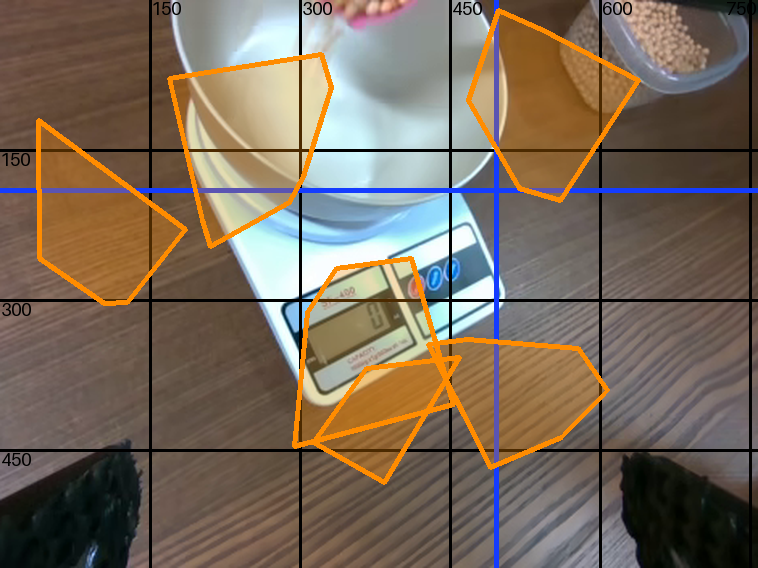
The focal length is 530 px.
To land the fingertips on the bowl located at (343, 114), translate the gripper 1.1 inches left, 1.2 inches up and 9.8 inches forward.
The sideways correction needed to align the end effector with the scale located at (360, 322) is 0.7 inches left.
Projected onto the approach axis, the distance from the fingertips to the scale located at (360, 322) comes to 7.6 inches.
